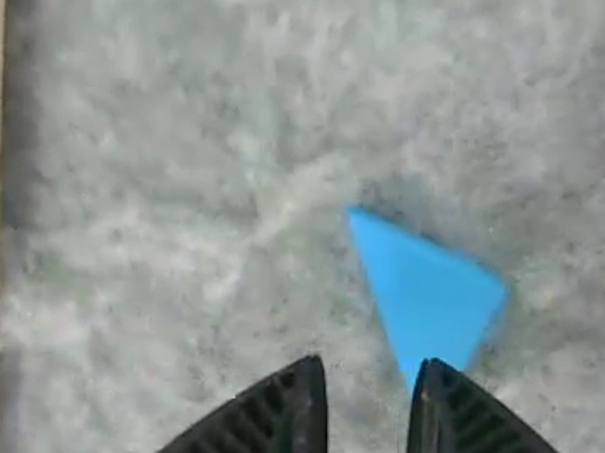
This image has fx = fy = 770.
the spot at 205,351 camera distance ... 15.6 cm.
the spot at 205,351 to the light blue triangle located at 425,286 straight line ... 4.6 cm.
distance the spot at 77,295 to the spot at 69,411 ... 2.5 cm.
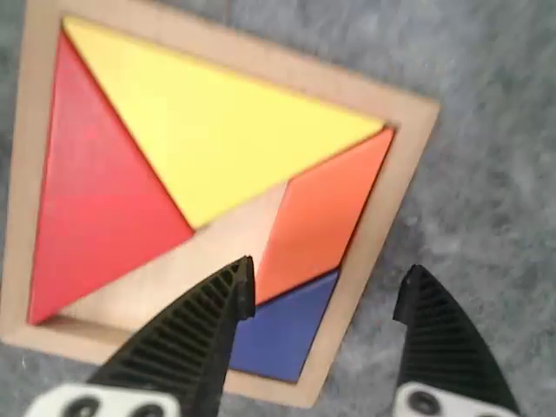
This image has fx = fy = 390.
the spot at 303,135 camera distance ... 12.2 cm.
the spot at 301,36 to the yellow triangle located at 217,147 straight line ... 4.2 cm.
distance the spot at 80,182 to the spot at 274,188 ... 6.3 cm.
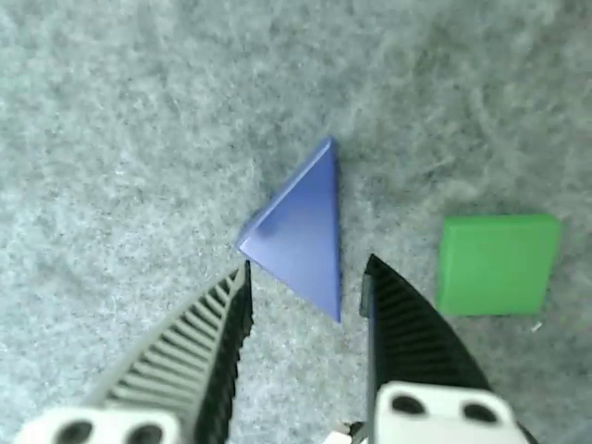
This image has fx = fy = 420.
the green square located at 499,264 camera distance ... 14.1 cm.
the dark blue triangle located at 301,232 to the spot at 326,414 straight line ... 8.8 cm.
distance the green square located at 499,264 to the spot at 580,93 ... 5.7 cm.
